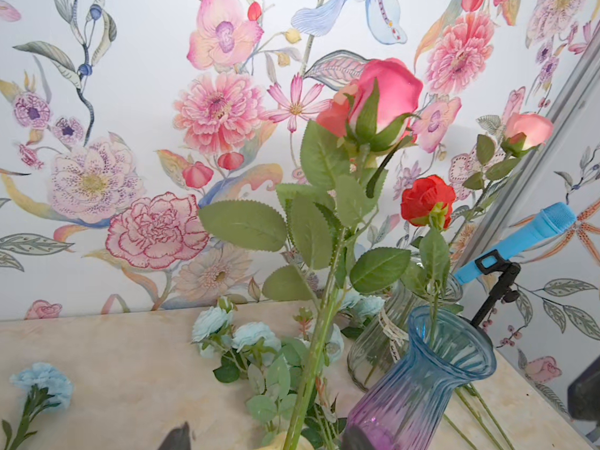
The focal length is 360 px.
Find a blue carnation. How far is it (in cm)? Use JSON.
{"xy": [42, 374], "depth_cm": 43.0}
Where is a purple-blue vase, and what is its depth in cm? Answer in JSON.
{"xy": [399, 412], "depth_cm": 44.3}
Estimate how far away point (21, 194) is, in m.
0.45
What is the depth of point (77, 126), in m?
0.43
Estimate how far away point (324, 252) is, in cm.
24.4
